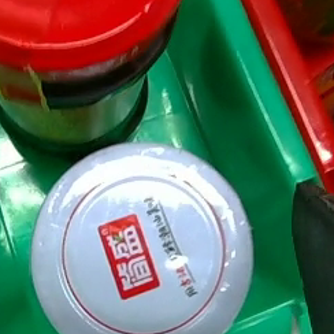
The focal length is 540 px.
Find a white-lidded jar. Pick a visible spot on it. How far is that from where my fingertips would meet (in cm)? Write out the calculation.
Where the fingertips would meet: at (140, 193), depth ≈ 14.9 cm
White-lidded jar: at (143, 253), depth ≈ 14.6 cm
Forward = object depth - fingertip depth = 14.6 - 14.9 = -0.3 cm
Right of the fingertips ≈ 0.1 cm
Down from the fingertips ≈ 1.6 cm
Straight-line distance = √(forward² + right² + down²) = √((-0.3)² + 0.1² + 1.6²) = 1.6 cm
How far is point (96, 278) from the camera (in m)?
0.143
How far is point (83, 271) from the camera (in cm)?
14.3
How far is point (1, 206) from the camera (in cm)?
23.5
